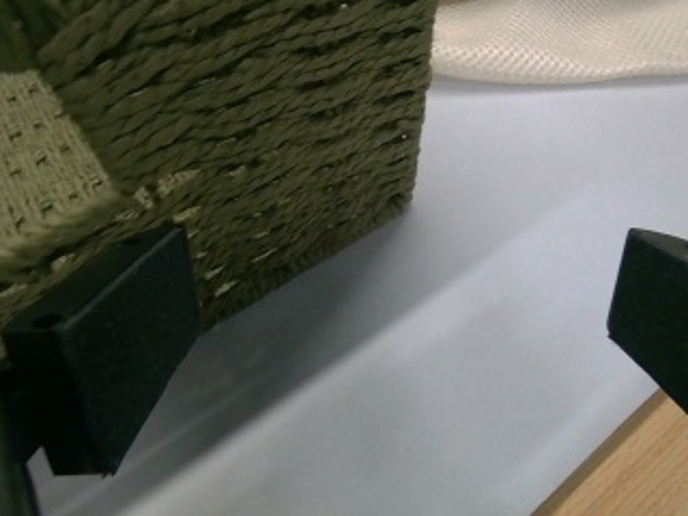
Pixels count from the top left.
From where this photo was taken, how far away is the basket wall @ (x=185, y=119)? Roughly 0.100 m.
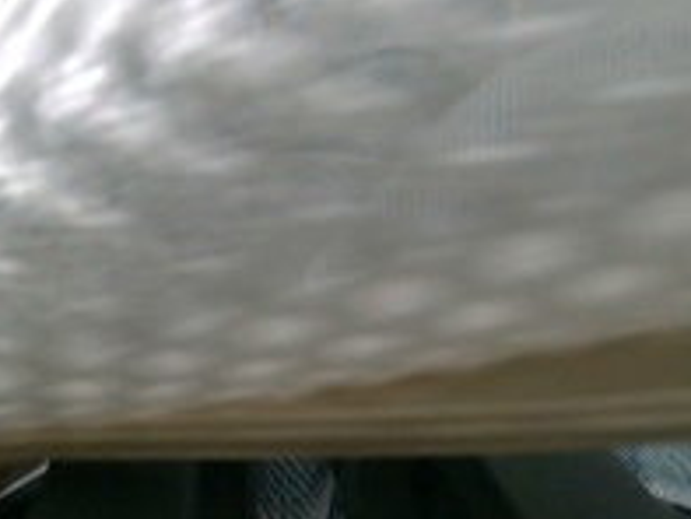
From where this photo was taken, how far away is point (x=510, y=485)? Roughly 0.070 m.
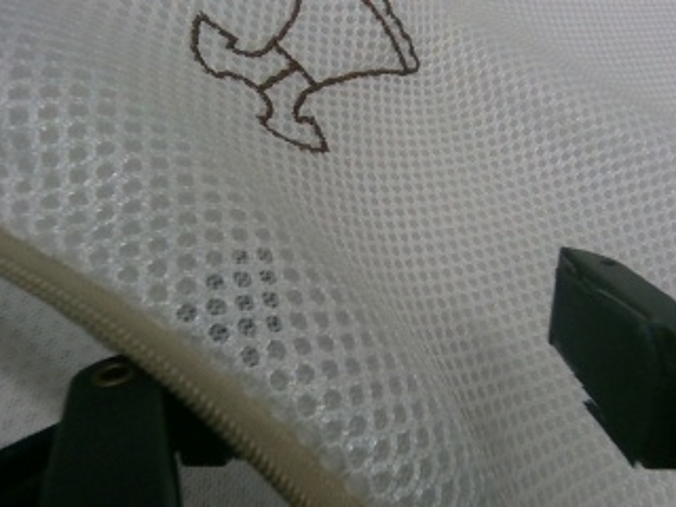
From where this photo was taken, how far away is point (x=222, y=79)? Roughly 0.136 m.
